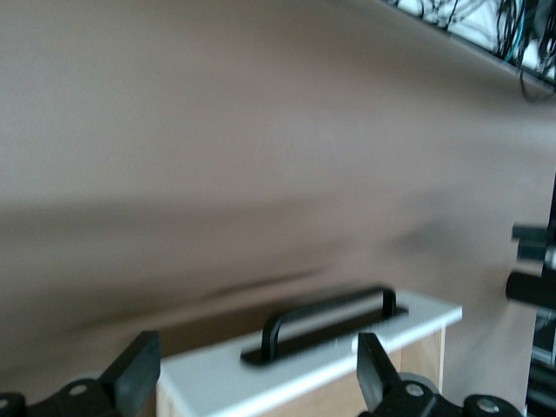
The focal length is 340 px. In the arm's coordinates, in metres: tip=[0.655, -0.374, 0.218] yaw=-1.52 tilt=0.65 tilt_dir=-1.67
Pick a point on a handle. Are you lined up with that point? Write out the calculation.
Handle: at (269, 347)
Spot straight below the gripper: (137, 244)
Offset right in the picture: about 0.062 m
Offset up in the picture: about -0.068 m
Picture right, in the arm's axes = (cos(yaw), sin(yaw)) = (cos(-1.52), sin(-1.52)) = (0.051, -0.999)
Picture up, in the arm's axes = (-sin(yaw), cos(yaw)) = (0.999, 0.051)
Move = offset right * picture right + offset up * picture up = 0.062 * (0.051, -0.999) + (-0.068) * (0.999, 0.051) = (-0.065, -0.065) m
Target = tip + move = (0.655, -0.374) + (-0.065, -0.065) = (0.590, -0.439) m
Length of the move = sqrt((-0.065)^2 + (-0.065)^2) = 0.092 m
Lined up (within 0.02 m)? 0.092 >= 0.02, so no
